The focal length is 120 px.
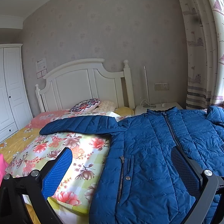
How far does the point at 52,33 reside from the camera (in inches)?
52.21

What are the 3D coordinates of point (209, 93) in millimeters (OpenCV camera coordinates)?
(764, -152, 689)

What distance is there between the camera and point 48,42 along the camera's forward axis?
139.6 centimetres

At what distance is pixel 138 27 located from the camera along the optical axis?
107.9 cm

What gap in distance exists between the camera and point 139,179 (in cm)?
26.6

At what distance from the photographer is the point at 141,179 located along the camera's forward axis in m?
0.265

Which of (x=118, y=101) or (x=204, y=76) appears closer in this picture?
(x=204, y=76)

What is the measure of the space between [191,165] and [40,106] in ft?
6.947

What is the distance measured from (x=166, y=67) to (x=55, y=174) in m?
1.382

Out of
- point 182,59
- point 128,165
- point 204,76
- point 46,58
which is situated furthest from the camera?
point 46,58

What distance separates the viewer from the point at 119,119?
0.715 m

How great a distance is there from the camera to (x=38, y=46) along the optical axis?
145.0 cm

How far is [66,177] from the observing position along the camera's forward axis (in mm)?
321

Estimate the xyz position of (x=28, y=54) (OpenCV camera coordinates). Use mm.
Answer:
(-1529, -1024, 1548)

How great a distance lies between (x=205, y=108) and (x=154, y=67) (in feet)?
2.346

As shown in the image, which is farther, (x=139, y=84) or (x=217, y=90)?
(x=139, y=84)

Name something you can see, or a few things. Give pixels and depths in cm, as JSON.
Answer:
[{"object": "blue quilted jacket", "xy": [151, 151], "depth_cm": 36.5}, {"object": "floral quilt", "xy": [75, 157], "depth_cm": 39.9}]

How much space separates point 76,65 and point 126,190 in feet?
4.777
